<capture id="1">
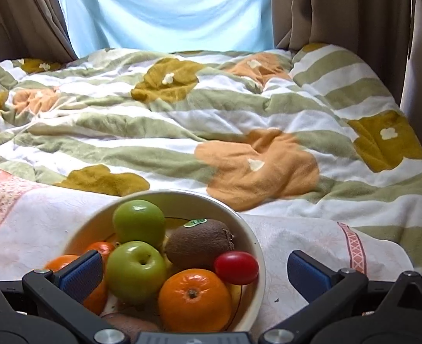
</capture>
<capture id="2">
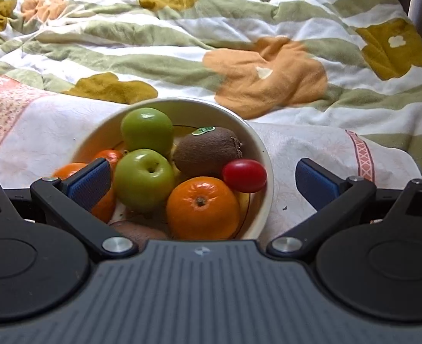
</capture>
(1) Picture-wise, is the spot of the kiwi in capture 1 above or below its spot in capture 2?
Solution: below
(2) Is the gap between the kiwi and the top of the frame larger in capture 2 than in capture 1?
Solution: no
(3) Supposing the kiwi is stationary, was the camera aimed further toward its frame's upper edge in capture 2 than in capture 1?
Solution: no
